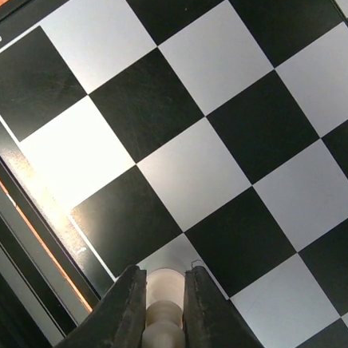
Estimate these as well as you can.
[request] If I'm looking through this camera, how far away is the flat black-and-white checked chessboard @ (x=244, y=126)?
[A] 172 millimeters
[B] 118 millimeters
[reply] B
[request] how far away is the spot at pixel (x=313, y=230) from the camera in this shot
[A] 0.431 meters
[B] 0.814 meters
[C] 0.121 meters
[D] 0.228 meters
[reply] C
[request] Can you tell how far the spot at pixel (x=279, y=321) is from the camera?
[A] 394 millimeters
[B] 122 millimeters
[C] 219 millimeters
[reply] B
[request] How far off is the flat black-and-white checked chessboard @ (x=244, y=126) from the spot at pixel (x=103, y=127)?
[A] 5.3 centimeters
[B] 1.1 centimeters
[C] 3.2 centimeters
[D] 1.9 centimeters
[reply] A
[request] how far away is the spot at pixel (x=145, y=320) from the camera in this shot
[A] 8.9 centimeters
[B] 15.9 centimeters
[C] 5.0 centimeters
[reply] A
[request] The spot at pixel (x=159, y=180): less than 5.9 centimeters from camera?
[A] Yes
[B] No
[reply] B
